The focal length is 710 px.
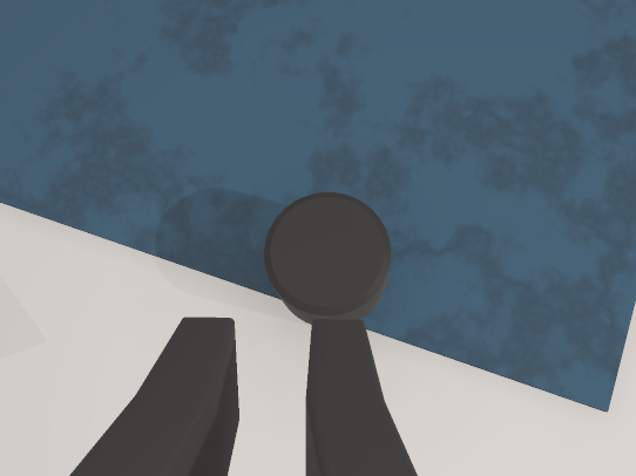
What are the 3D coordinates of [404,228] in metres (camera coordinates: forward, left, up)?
(0.169, -0.021, 0.002)

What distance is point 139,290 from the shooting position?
0.171 meters

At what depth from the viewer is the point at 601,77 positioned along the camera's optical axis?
0.176 m

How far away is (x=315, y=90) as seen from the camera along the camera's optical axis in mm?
180

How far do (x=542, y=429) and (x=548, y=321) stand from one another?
0.079 feet

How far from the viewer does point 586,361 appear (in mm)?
159

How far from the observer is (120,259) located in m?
0.173

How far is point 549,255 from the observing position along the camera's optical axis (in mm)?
166

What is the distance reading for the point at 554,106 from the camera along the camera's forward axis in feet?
0.574

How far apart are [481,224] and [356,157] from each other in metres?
0.034

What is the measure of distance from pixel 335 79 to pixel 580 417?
0.326 ft

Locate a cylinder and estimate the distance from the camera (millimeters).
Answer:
(327, 257), 146 millimeters

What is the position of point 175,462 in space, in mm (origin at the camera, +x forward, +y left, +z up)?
(76, 15, -24)

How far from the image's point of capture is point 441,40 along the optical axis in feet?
0.594

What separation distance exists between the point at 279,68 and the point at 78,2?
57mm
